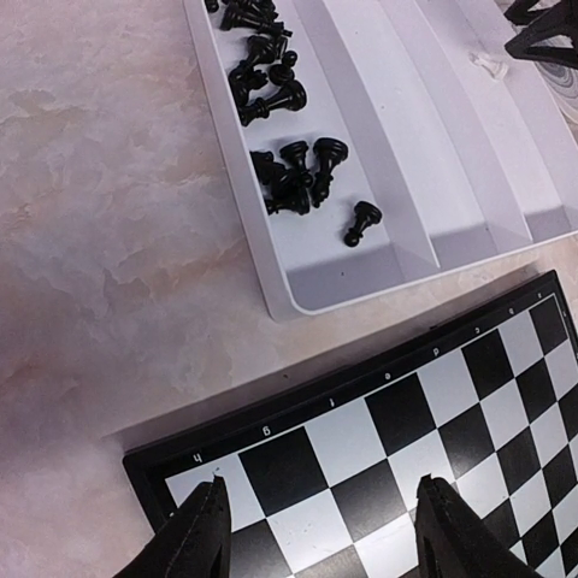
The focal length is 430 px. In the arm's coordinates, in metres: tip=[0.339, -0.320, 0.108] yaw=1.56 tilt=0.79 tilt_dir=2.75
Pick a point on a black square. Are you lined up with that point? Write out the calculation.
Black square: at (282, 469)
Where the gripper would land if lowered vertically: (251, 459)
Gap right in the image ≈ 0.013 m
Gap up in the image ≈ -0.004 m
Image right, in the arm's axes = (cos(yaw), sin(yaw)) = (cos(1.56), sin(1.56)) = (0.011, 1.000)
Image up, in the arm's axes = (-sin(yaw), cos(yaw)) = (-1.000, 0.011)
Move = gap right × image right + gap up × image up = 0.013 × (0.011, 1.000) + (-0.004) × (-1.000, 0.011) = (0.004, 0.013) m
Target = tip + move = (0.339, -0.320) + (0.004, 0.013) = (0.343, -0.307) m
Length of the move = √(0.004² + 0.013²) = 0.014 m
Lined up (within 0.02 m)? 0.014 < 0.02, so yes
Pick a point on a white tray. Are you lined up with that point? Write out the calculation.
White tray: at (466, 157)
Where the gripper would land if lowered vertically: (251, 459)
Gap right in the image ≈ 0.141 m
Gap up in the image ≈ 0.179 m
Image right, in the arm's axes = (cos(yaw), sin(yaw)) = (cos(1.56), sin(1.56)) = (0.011, 1.000)
Image up, in the arm's axes = (-sin(yaw), cos(yaw)) = (-1.000, 0.011)
Move = gap right × image right + gap up × image up = 0.141 × (0.011, 1.000) + 0.179 × (-1.000, 0.011) = (-0.177, 0.143) m
Target = tip + move = (0.339, -0.320) + (-0.177, 0.143) = (0.162, -0.177) m
Length of the move = √((-0.177)² + 0.143²) = 0.228 m
Lined up (within 0.02 m)? 0.228 ≥ 0.02, so no
